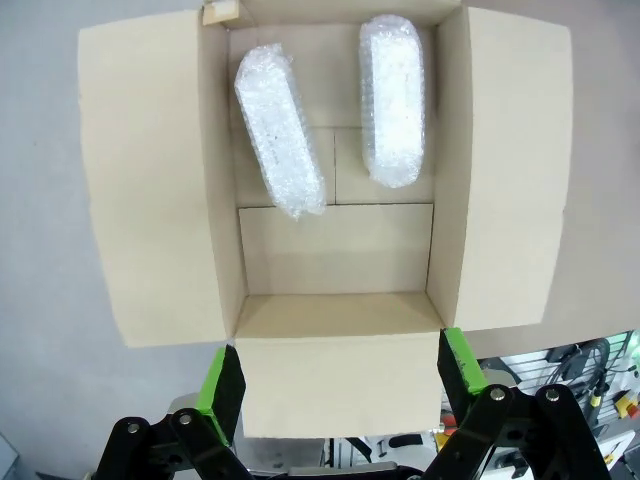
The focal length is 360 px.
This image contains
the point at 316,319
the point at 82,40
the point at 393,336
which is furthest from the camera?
the point at 316,319

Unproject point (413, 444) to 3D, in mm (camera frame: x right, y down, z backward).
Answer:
(158, 335, -521)

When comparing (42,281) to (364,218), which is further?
(42,281)

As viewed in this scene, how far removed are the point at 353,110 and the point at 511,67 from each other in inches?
7.34

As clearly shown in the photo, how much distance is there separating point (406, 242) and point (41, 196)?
1497mm

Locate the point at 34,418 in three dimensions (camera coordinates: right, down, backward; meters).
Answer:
(-2.178, 1.353, -1.911)

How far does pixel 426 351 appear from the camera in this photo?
0.394 metres

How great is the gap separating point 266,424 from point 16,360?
2.394 m

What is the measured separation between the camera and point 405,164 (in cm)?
34.5

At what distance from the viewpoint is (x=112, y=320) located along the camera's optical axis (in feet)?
5.044

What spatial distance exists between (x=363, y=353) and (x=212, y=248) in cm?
20.2

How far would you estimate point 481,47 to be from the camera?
27.8 cm

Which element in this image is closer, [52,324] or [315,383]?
[315,383]

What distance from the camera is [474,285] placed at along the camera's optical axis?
362 millimetres

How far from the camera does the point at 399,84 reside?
0.318 meters

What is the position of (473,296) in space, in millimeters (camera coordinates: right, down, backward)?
(169, 59, -367)

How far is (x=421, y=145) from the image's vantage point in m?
0.339

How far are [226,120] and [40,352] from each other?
2.155 meters

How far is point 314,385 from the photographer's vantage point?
1.294 ft

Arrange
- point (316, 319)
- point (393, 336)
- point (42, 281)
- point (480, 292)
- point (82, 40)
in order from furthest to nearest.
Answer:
point (42, 281)
point (316, 319)
point (393, 336)
point (480, 292)
point (82, 40)

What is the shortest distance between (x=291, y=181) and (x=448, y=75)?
206mm

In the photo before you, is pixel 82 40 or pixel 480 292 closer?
pixel 82 40

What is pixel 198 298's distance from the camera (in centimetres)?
35.8
